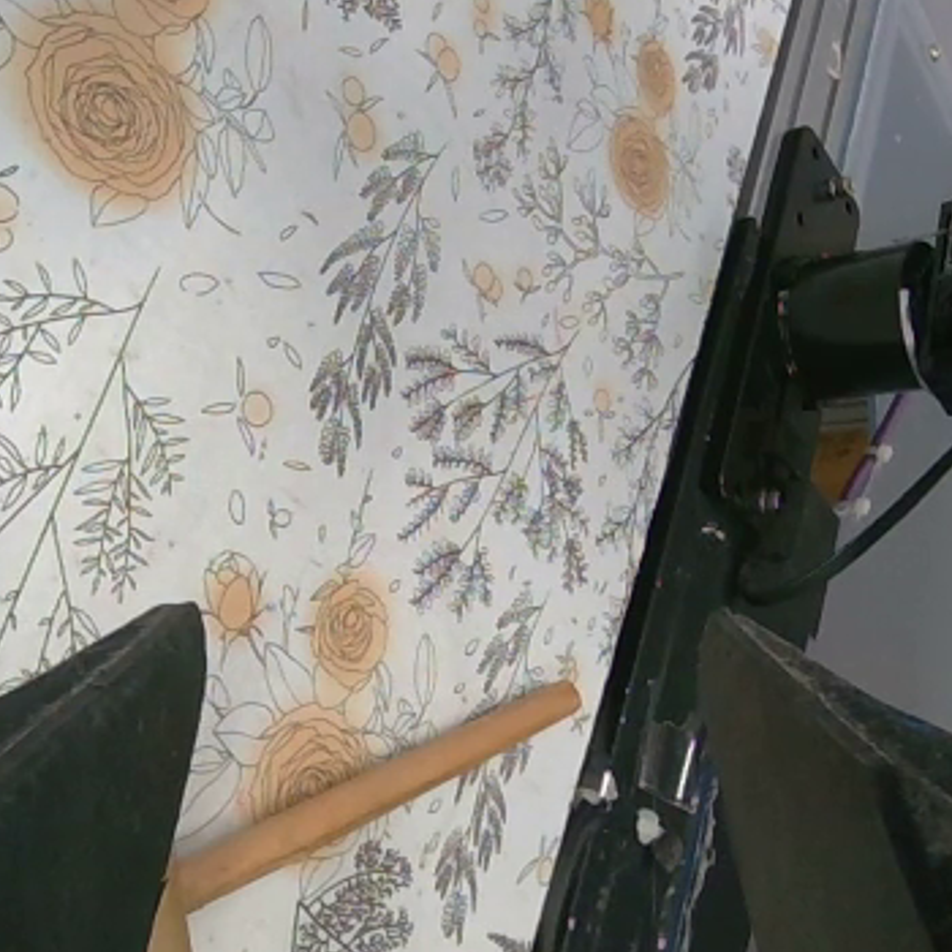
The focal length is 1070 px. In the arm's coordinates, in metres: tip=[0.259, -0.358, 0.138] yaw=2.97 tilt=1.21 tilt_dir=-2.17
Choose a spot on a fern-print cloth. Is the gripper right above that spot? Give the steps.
Fern-print cloth: at (123, 227)
Where the gripper would land: (57, 641)
Error right in the image ~ 0.008 m
Error up in the image ~ 0.095 m
Image right, in the arm's axes = (cos(yaw), sin(yaw)) = (cos(2.97), sin(2.97)) = (-0.985, 0.171)
Image up, in the arm's axes = (-sin(yaw), cos(yaw)) = (-0.171, -0.985)
Move = error right * image right + error up * image up = 0.008 * (-0.985, 0.171) + 0.095 * (-0.171, -0.985) = (-0.024, -0.092) m
New position = tip + move = (0.259, -0.358) + (-0.024, -0.092) = (0.235, -0.450) m
Distance to move = sqrt((-0.024)**2 + (-0.092)**2) = 0.095 m
Lined up (within 0.02 m)? 0.095 >= 0.02, so no
